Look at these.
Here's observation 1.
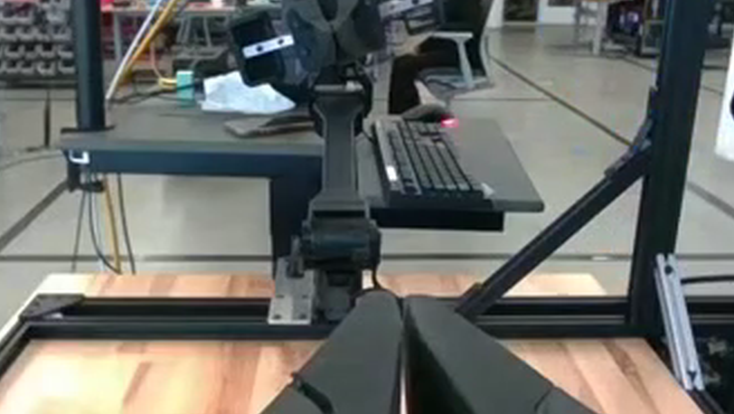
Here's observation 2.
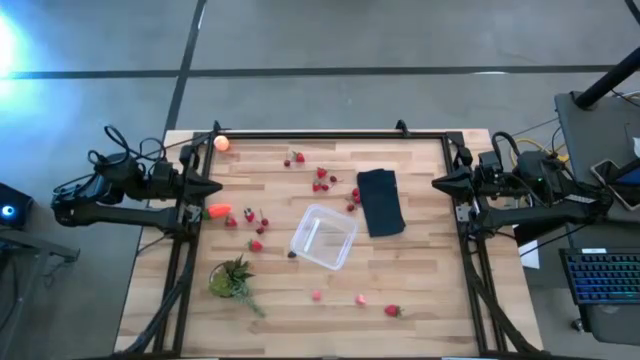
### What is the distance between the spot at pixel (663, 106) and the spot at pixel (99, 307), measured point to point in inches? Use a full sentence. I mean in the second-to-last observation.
The spot at pixel (99, 307) lies at a distance from the spot at pixel (663, 106) of about 27.8 inches.

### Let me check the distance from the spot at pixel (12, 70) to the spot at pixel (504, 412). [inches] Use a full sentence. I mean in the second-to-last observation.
The actual distance between the spot at pixel (12, 70) and the spot at pixel (504, 412) is close to 230.3 inches.

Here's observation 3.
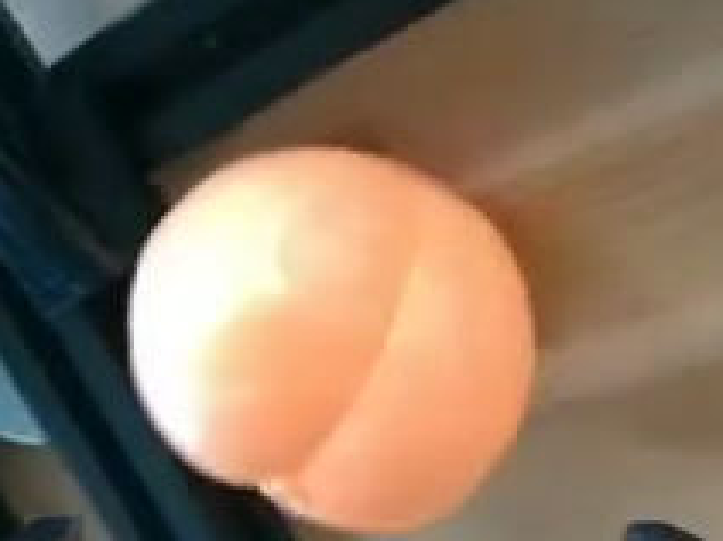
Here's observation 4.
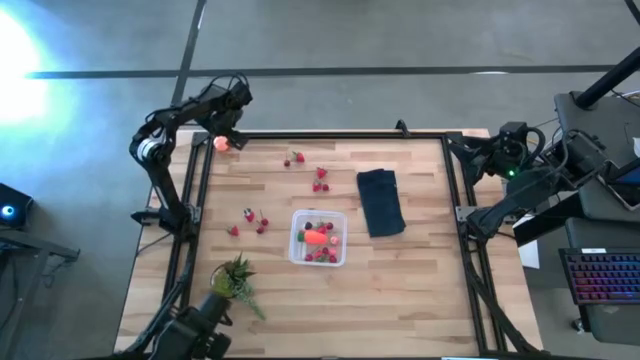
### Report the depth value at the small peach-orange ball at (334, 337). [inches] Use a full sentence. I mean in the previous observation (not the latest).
The camera's distance to the small peach-orange ball at (334, 337) comes out to 5.3 inches.

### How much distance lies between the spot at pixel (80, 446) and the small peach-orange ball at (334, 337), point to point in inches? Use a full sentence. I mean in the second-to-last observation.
The distance from the spot at pixel (80, 446) to the small peach-orange ball at (334, 337) is 2.4 inches.

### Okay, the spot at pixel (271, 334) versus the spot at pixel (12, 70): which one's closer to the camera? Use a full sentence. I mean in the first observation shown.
Checking the spot at pixel (271, 334) against the spot at pixel (12, 70), the one with less depth is the spot at pixel (271, 334).

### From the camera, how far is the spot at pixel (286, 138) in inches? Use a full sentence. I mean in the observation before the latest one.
The distance from the camera to the spot at pixel (286, 138) is 6.7 inches.

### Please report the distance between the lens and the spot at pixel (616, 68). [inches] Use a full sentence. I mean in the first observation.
The spot at pixel (616, 68) lies at roughly 210.3 inches from the camera.

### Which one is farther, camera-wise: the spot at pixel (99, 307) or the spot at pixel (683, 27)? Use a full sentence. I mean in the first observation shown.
Between the spot at pixel (683, 27) and the spot at pixel (99, 307), the one that lies farther from the camera is the spot at pixel (99, 307).

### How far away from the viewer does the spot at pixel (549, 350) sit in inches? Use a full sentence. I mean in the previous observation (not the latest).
The spot at pixel (549, 350) is at a depth of 6.7 inches.

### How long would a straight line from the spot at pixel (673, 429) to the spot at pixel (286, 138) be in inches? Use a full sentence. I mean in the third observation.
The vector from the spot at pixel (673, 429) to the spot at pixel (286, 138) has a length of 2.8 inches.

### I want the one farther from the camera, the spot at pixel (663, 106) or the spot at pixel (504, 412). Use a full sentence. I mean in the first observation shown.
Comparing the spot at pixel (504, 412) and the spot at pixel (663, 106), the more distant object is the spot at pixel (663, 106).

